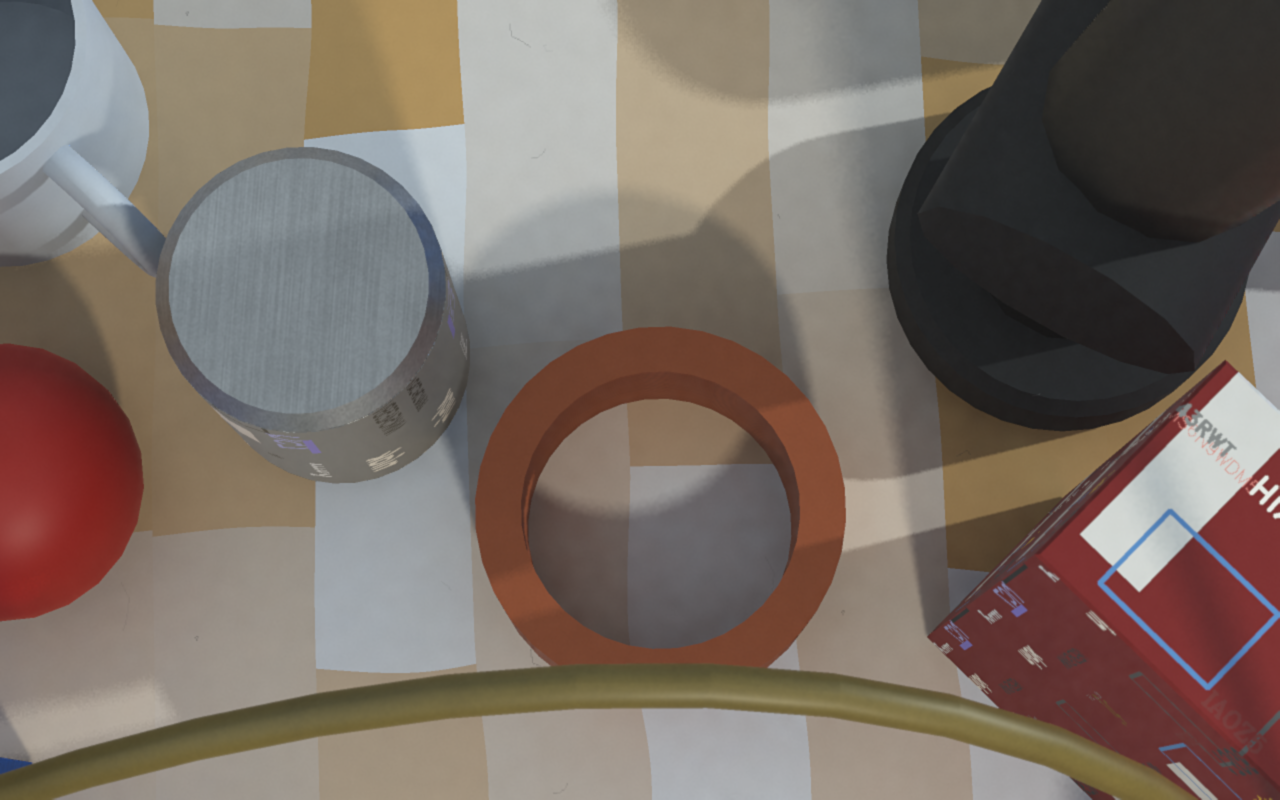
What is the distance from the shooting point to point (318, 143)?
839 millimetres

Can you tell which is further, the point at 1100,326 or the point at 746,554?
the point at 746,554

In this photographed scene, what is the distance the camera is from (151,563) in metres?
0.819

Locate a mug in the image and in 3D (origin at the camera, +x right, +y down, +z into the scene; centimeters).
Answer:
(71, 137), at (-15.2, -7.0, 75.8)

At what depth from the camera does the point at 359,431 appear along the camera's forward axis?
2.414 feet

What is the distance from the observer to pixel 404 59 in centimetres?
84.3

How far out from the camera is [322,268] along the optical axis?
28.37 inches

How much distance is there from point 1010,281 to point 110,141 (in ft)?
0.849

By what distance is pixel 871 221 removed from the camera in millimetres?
835

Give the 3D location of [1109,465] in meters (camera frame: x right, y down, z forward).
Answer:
(0.112, 0.016, 0.677)

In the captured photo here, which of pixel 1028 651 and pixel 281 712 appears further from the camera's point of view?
pixel 1028 651

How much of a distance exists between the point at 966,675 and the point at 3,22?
0.341m

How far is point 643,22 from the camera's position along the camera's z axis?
2.770 ft

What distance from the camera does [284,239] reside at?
722mm

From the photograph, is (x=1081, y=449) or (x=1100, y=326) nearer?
(x=1100, y=326)

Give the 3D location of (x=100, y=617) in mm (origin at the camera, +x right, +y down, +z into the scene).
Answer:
(-155, 62, 817)

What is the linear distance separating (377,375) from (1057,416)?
0.200 meters

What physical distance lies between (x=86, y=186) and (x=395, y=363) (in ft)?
0.338
